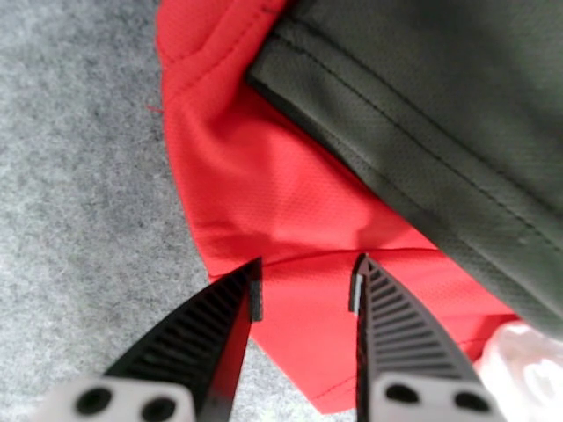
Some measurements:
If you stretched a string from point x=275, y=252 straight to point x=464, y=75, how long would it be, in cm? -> 7.6
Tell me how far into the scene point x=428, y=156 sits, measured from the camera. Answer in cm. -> 10.9
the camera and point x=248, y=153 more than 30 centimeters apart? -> no
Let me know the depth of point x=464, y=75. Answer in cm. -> 10.7
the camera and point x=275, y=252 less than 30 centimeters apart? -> yes
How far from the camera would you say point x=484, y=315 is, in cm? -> 14.3
